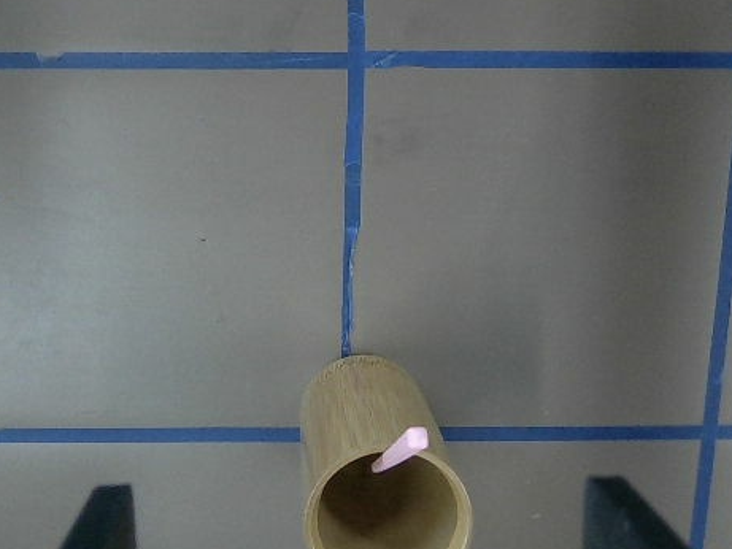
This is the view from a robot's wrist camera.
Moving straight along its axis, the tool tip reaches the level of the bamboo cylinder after 0.229 metres.
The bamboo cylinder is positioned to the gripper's right.
